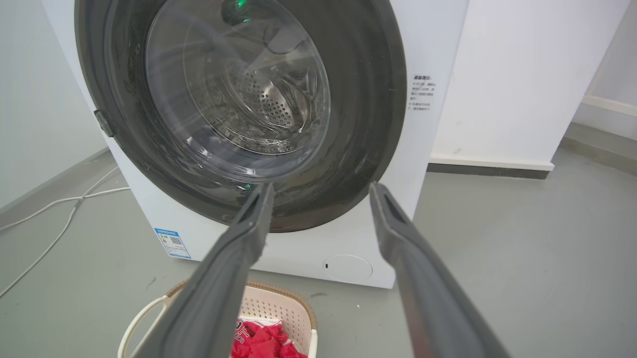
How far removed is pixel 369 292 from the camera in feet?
2.021

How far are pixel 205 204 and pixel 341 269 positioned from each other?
33.8 centimetres

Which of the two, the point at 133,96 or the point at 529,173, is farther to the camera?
the point at 529,173

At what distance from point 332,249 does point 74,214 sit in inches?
40.42

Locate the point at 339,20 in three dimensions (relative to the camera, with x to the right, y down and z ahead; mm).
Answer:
(26, -175, 274)

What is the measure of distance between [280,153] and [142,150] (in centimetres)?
24.7

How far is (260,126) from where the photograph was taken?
45.3cm

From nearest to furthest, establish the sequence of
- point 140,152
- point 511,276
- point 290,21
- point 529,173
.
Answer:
point 290,21 → point 140,152 → point 511,276 → point 529,173

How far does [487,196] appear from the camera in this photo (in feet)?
2.959

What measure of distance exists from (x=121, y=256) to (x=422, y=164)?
88.3 cm

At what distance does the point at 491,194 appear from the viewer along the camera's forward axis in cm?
91.6

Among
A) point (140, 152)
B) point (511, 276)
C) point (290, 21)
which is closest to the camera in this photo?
point (290, 21)

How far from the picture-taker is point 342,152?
36.3cm

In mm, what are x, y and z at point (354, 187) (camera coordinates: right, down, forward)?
(59, 17, 377)

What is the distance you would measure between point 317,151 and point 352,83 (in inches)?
4.82

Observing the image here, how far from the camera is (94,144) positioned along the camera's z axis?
1.156m

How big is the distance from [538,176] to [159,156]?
4.264ft

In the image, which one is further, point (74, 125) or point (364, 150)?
point (74, 125)

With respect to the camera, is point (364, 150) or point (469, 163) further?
point (469, 163)

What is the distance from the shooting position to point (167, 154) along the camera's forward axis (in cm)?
44.4

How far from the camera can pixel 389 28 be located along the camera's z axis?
25.8 cm

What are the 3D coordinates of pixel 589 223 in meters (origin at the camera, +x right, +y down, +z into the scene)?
(0.904, 0.158, 0.763)

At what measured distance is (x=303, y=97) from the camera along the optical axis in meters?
0.400
